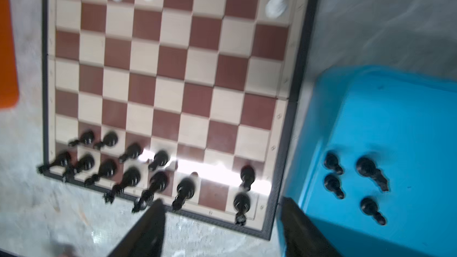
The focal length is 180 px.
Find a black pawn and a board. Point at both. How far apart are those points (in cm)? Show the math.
Black pawn: pixel (332, 182), depth ~ 18.4 cm
Board: pixel (172, 71), depth ~ 18.9 cm
Difference across the image ~ 19.2 cm
Depth difference = 18.9 - 18.4 = 0.5 cm
Total distance = sqrt(difference across the image**2 + depth difference**2) = sqrt(19.2**2 + 0.5**2) = 19.2 cm
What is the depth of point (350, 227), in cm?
19.4
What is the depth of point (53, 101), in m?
0.217
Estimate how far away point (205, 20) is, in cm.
17.8
